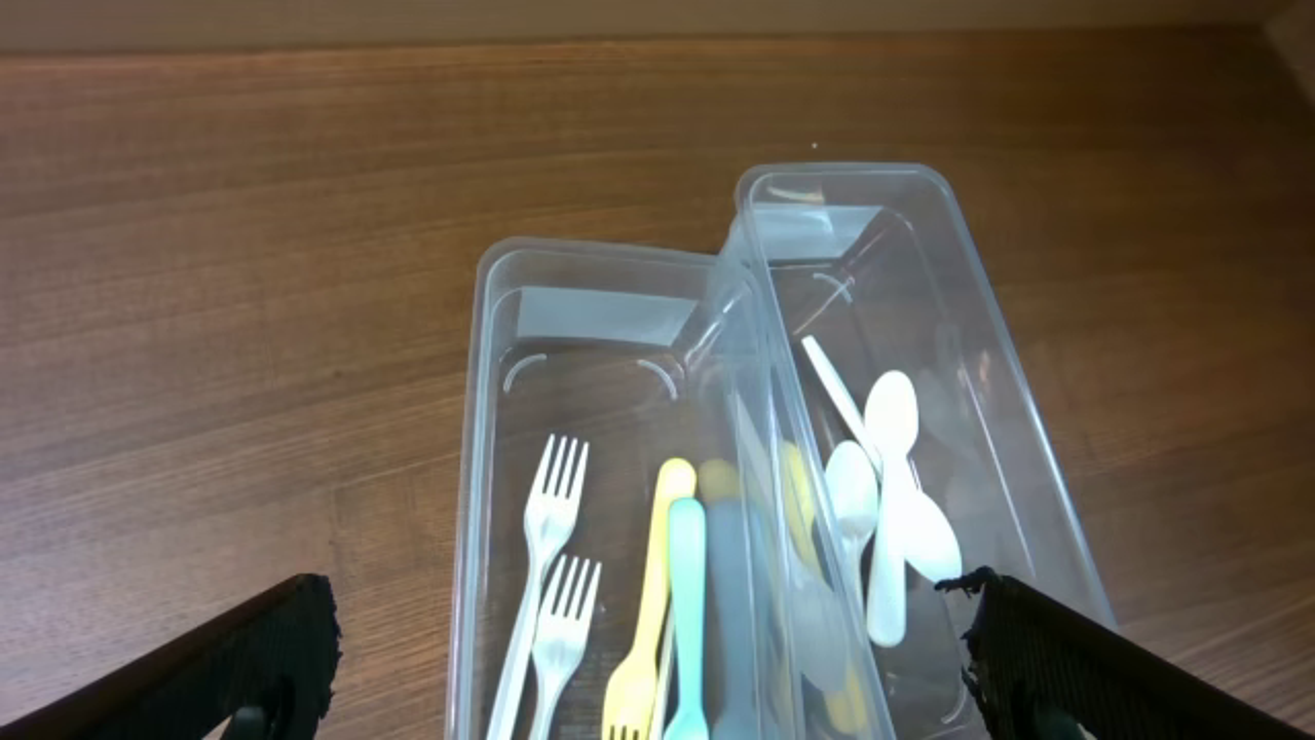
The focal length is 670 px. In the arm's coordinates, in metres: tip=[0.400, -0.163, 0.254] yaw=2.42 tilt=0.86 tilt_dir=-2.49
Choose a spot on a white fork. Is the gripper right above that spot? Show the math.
White fork: at (555, 492)
Where the gripper would land: (534, 628)
Offset right in the image ≈ 0.007 m
Offset up in the image ≈ 0.070 m
Image right, in the arm's axes = (cos(yaw), sin(yaw)) = (cos(2.42), sin(2.42)) = (-0.751, 0.661)
Image up, in the arm's axes = (-sin(yaw), cos(yaw)) = (-0.661, -0.751)
Move = offset right · image right + offset up · image up = 0.007 · (-0.751, 0.661) + 0.070 · (-0.661, -0.751) = (-0.052, -0.048) m
New position = tip + move = (0.400, -0.163) + (-0.052, -0.048) = (0.348, -0.211) m
Distance to move = √((-0.052)² + (-0.048)²) = 0.071 m
Lined up (within 0.02 m)? 0.071 ≥ 0.02, so no
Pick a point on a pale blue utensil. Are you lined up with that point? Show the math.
Pale blue utensil: at (687, 535)
Where the gripper would land: (534, 628)
Offset right in the image ≈ 0.077 m
Offset up in the image ≈ 0.048 m
Image right, in the arm's axes = (cos(yaw), sin(yaw)) = (cos(2.42), sin(2.42)) = (-0.751, 0.661)
Image up, in the arm's axes = (-sin(yaw), cos(yaw)) = (-0.661, -0.751)
Move = offset right · image right + offset up · image up = 0.077 · (-0.751, 0.661) + 0.048 · (-0.661, -0.751) = (-0.090, 0.015) m
New position = tip + move = (0.400, -0.163) + (-0.090, 0.015) = (0.310, -0.148) m
Distance to move = √((-0.090)² + 0.015²) = 0.091 m
Lined up (within 0.02 m)? 0.091 ≥ 0.02, so no
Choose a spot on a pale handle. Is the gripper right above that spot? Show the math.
Pale handle: at (679, 475)
Where the gripper would land: (534, 628)
Offset right in the image ≈ 0.074 m
Offset up in the image ≈ 0.081 m
Image right, in the arm's axes = (cos(yaw), sin(yaw)) = (cos(2.42), sin(2.42)) = (-0.751, 0.661)
Image up, in the arm's axes = (-sin(yaw), cos(yaw)) = (-0.661, -0.751)
Move = offset right · image right + offset up · image up = 0.074 · (-0.751, 0.661) + 0.081 · (-0.661, -0.751) = (-0.109, -0.012) m
New position = tip + move = (0.400, -0.163) + (-0.109, -0.012) = (0.291, -0.175) m
Distance to move = √((-0.109)² + (-0.012)²) = 0.110 m
Lined up (within 0.02 m)? 0.110 ≥ 0.02, so no
